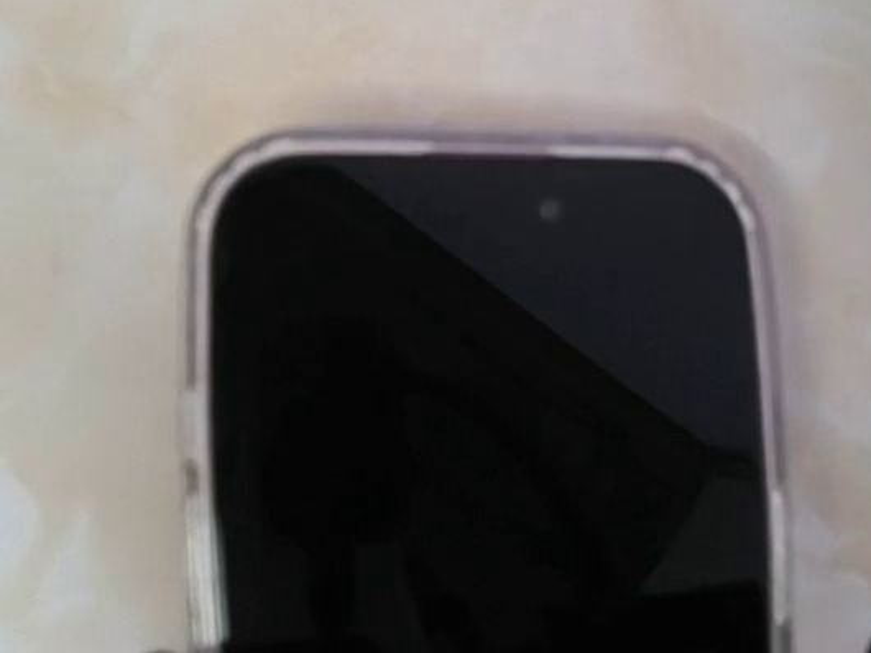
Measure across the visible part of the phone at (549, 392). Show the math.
Actual size ≈ 8.2 cm
Edges: (186, 392), (776, 392)
Size in the image = 776 − 186 = 590 px
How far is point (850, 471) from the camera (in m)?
0.122
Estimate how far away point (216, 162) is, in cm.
10.8
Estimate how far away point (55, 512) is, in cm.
9.6
